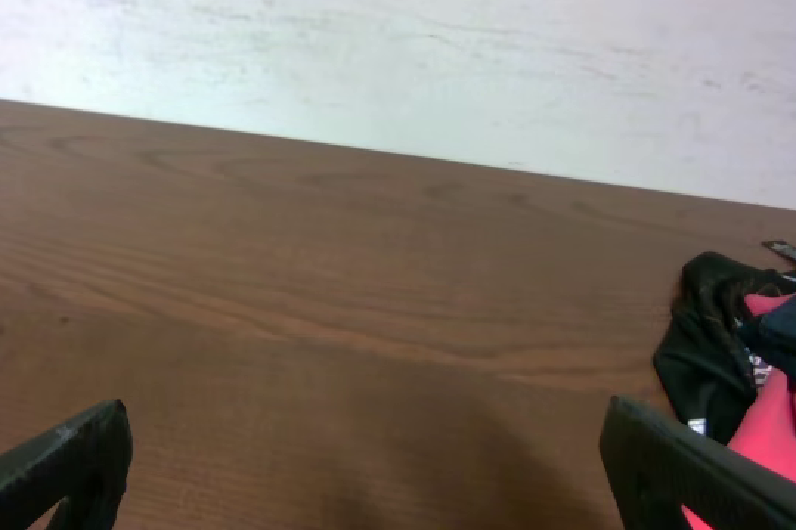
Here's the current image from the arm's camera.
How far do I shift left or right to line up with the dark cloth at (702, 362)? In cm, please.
Right: 23.7 cm
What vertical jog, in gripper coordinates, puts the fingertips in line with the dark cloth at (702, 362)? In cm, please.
Down: 13.1 cm
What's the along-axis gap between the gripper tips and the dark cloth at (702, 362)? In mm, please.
~204 mm
